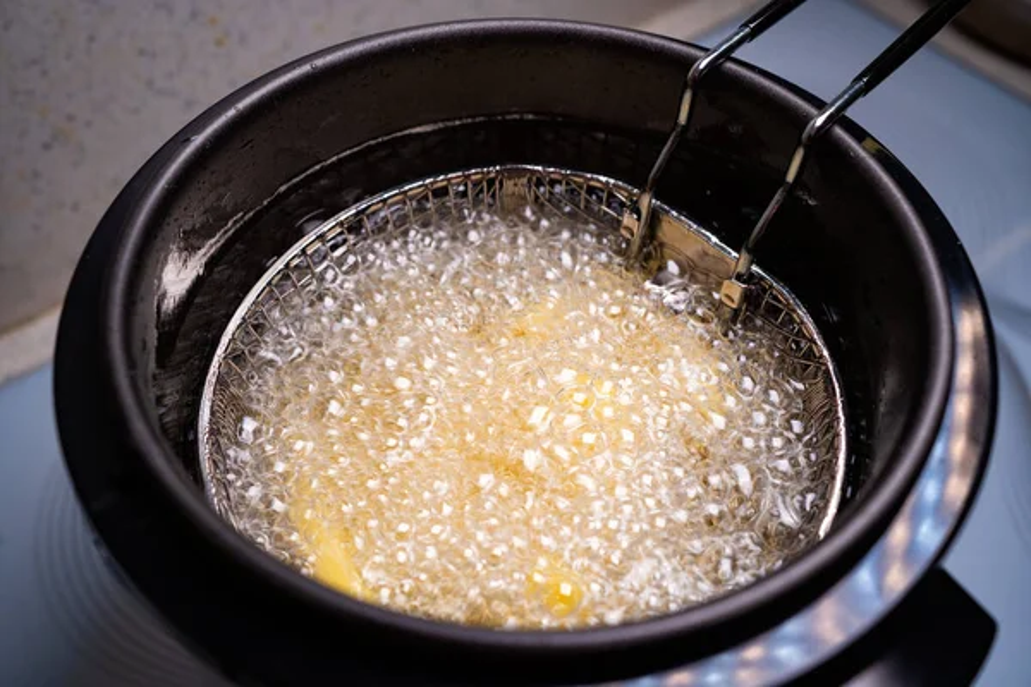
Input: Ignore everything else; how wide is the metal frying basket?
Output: Approximately 5.9 inches.
